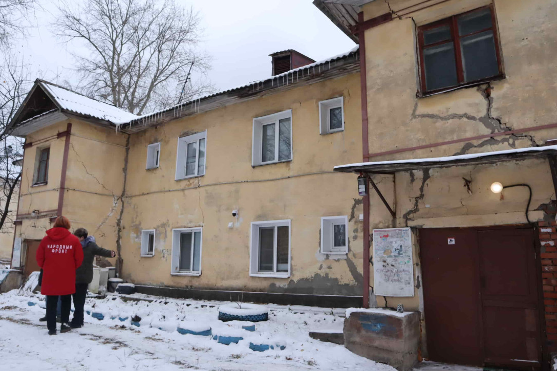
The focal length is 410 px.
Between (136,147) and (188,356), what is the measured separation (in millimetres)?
9180

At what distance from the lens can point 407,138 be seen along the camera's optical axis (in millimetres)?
6251

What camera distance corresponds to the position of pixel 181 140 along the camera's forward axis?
11901 millimetres

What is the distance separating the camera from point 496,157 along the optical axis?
4.87 meters

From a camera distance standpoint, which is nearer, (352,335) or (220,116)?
(352,335)

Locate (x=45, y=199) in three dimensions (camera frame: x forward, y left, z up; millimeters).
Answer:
(12346, 7131, -423)

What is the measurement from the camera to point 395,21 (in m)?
6.68

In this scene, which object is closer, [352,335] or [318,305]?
[352,335]

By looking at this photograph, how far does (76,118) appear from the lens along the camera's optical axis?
40.0 ft

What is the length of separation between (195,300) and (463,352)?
6424mm

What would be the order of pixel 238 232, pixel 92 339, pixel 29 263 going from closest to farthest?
1. pixel 92 339
2. pixel 238 232
3. pixel 29 263

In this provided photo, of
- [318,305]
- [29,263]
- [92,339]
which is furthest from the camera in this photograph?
[29,263]

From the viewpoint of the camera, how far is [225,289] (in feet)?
32.3

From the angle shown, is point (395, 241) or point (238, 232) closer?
point (395, 241)

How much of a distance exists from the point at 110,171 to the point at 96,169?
450mm

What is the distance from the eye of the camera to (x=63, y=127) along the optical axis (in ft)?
41.0

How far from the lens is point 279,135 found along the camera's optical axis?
32.7 feet

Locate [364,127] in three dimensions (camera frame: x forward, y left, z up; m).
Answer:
(6.71, -1.40, 0.95)

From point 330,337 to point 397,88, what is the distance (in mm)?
4015

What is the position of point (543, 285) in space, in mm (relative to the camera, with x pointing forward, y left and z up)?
(5109, -3245, -1230)

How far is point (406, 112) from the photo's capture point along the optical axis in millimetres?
6326

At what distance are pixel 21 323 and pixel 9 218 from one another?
2597 centimetres

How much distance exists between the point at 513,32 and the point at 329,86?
395 cm
